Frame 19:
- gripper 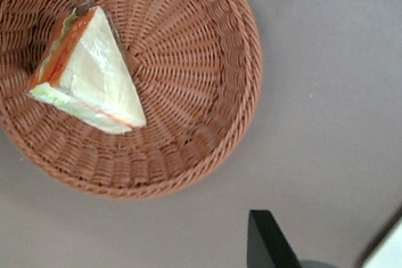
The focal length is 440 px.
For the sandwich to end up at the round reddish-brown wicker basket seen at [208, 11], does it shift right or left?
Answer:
Right.
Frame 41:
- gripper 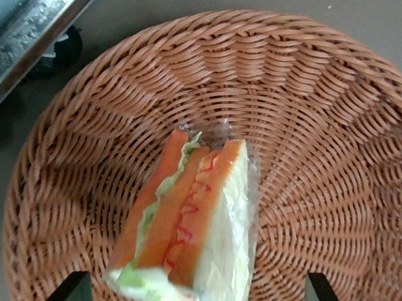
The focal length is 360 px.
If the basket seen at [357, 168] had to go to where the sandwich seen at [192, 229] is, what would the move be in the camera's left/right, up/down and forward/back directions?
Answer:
Left by 11.2cm, down by 2.6cm, back by 10.4cm.
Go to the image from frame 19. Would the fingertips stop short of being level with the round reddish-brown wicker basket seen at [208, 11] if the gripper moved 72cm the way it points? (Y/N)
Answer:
N.
